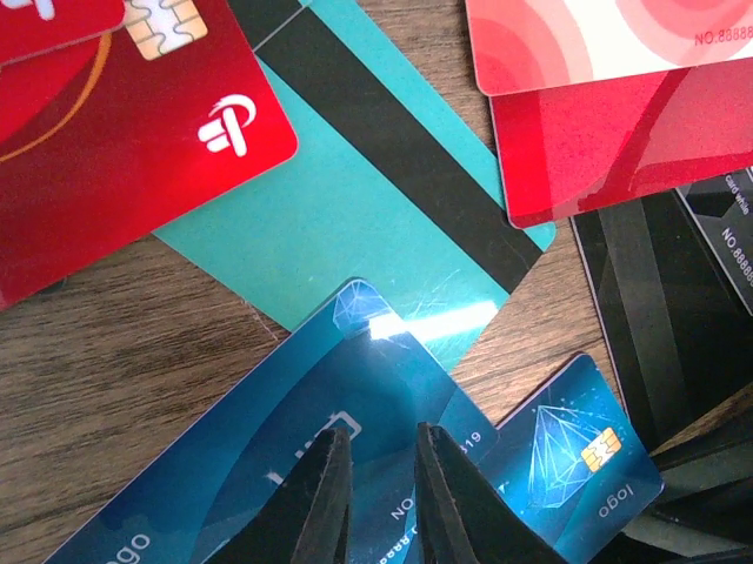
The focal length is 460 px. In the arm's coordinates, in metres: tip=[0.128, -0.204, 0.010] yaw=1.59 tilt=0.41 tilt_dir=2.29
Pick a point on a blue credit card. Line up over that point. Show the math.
Blue credit card: at (568, 464)
Where the gripper would land: (378, 444)
Error right in the picture ≈ 0.051 m
Error up in the picture ≈ -0.016 m
Picture right, in the arm's axes = (cos(yaw), sin(yaw)) = (cos(1.59), sin(1.59)) = (-0.019, 1.000)
Picture up, in the arm's axes = (-sin(yaw), cos(yaw)) = (-1.000, -0.019)
Move = error right * picture right + error up * picture up = 0.051 * (-0.019, 1.000) + (-0.016) * (-1.000, -0.019) = (0.015, 0.051) m
New position = tip + move = (0.128, -0.204) + (0.015, 0.051) = (0.143, -0.153) m
Distance to move = sqrt(0.015^2 + 0.051^2) = 0.053 m
Lined up already (within 0.02 m)? 0.053 >= 0.02, so no
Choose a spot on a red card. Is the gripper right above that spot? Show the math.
Red card: at (121, 141)
Where the gripper would land: (378, 444)
Error right in the picture ≈ -0.043 m
Error up in the picture ≈ 0.062 m
Picture right, in the arm's axes = (cos(yaw), sin(yaw)) = (cos(1.59), sin(1.59)) = (-0.019, 1.000)
Picture up, in the arm's axes = (-sin(yaw), cos(yaw)) = (-1.000, -0.019)
Move = error right * picture right + error up * picture up = -0.043 * (-0.019, 1.000) + 0.062 * (-1.000, -0.019) = (-0.061, -0.044) m
New position = tip + move = (0.128, -0.204) + (-0.061, -0.044) = (0.067, -0.248) m
Distance to move = sqrt((-0.061)^2 + (-0.044)^2) = 0.075 m
Lined up (within 0.02 m)? 0.075 >= 0.02, so no
